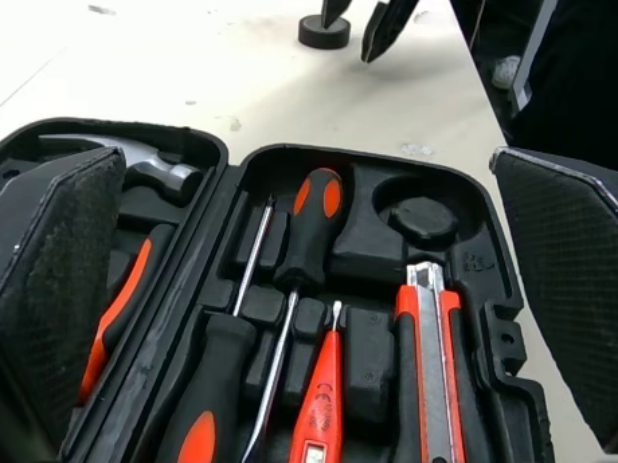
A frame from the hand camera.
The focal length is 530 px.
What is the distance between the camera and pixel (79, 144)? I need it in centimetres. Just the number. Answer: 31.1
For this image, is pixel (51, 153) less than 20 centimetres away from the camera? Write 1 for yes and 0 for no. Answer: 0
In this picture, how far from the camera is pixel (474, 118)? I need it in centimetres. Just the number. Answer: 42.0
what depth is pixel (129, 61) at
I need it in centimetres. Just the number. Answer: 47.3
Along the viewing direction, how far away is pixel (266, 375)? I need it in centimetres. Just the number. Answer: 21.0
